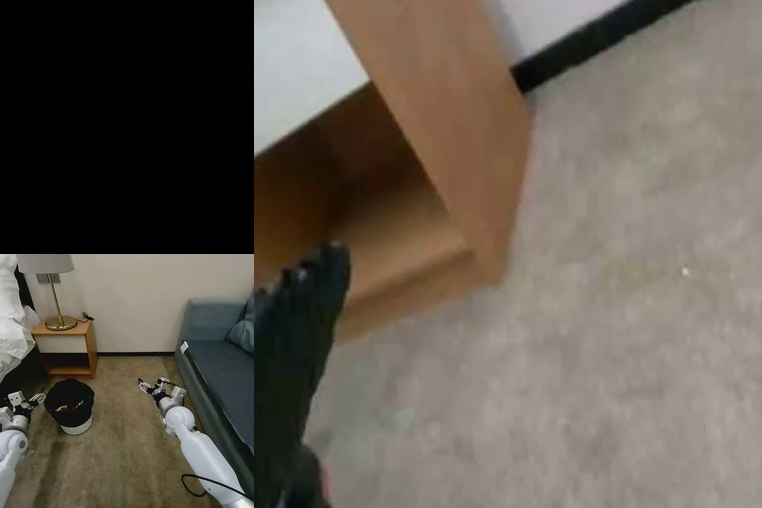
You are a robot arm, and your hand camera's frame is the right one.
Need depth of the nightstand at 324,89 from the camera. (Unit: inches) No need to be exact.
~30 inches
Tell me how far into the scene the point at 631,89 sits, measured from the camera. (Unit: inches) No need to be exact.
~38 inches
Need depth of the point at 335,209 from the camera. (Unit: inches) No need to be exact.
~46 inches
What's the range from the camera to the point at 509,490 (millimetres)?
~654 millimetres
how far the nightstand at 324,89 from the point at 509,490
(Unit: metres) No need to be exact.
~0.42 metres
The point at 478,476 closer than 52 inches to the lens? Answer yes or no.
yes
